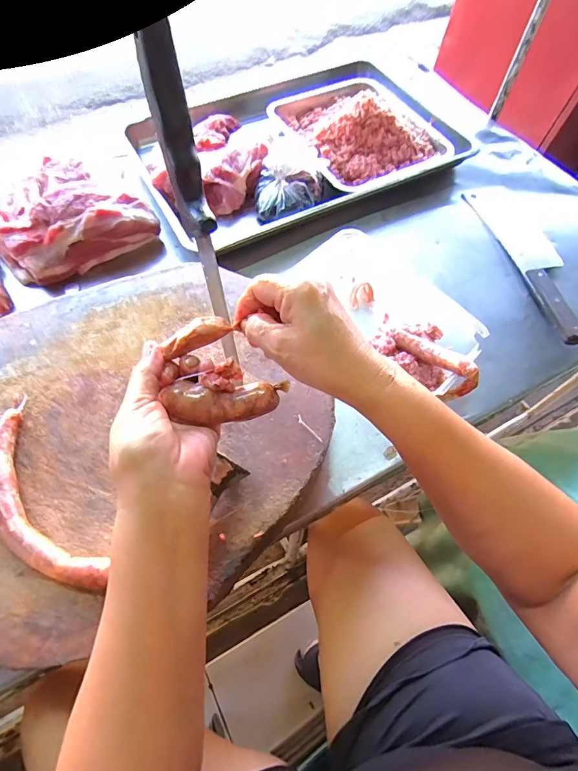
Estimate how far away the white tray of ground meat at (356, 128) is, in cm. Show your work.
Endpoints: (267, 109), (445, 149)
True span ≈ 35.1 cm
Span in the image = √((445 - 267)² + (149 - 109)²) = 182 px
Focal length ≈ 410 px
Distance from the camera = focal length × true span / span in the image = 410 × 35.1 / 182 = 79.1 cm
